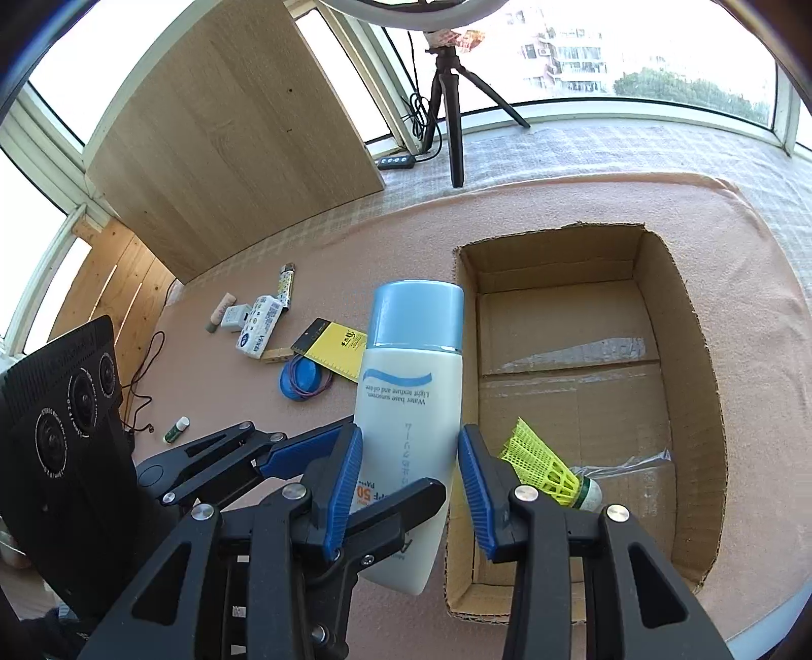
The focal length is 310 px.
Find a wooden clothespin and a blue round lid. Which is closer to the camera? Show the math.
Wooden clothespin: at (277, 354), depth ≈ 34.2 cm
Blue round lid: at (300, 384), depth ≈ 30.5 cm
Comparison: 30.5 < 34.2
Closer to the camera: blue round lid
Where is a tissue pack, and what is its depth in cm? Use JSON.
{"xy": [259, 333], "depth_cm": 34.2}
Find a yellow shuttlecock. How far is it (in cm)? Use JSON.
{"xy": [546, 470], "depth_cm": 16.1}
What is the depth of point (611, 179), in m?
0.278
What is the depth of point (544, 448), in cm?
17.0
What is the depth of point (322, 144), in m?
0.360
